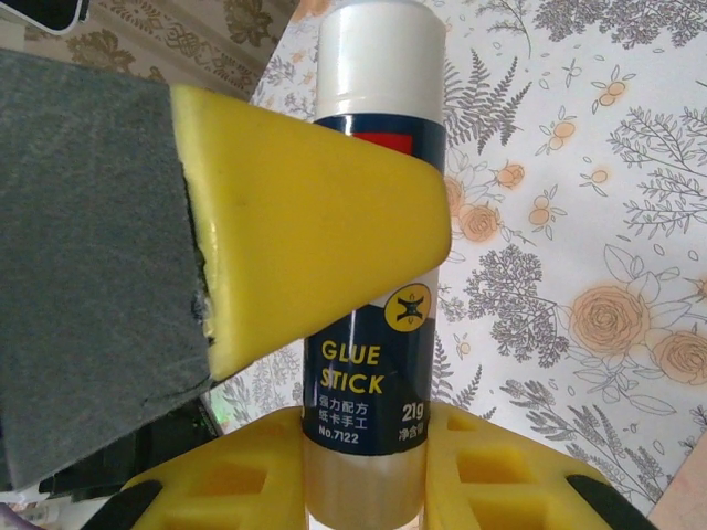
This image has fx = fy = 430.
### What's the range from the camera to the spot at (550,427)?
Looks like 255 mm.

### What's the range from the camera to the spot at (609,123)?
Looks like 270 mm.

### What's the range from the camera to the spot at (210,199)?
Looks like 49 mm.

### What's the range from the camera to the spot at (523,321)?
Looks like 279 mm.

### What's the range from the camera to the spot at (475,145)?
Looks like 330 mm.

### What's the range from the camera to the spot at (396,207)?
Looks like 60 mm.

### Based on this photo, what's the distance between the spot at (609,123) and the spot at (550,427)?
It comes to 192 mm.

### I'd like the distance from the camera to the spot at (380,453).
That's 73 mm.

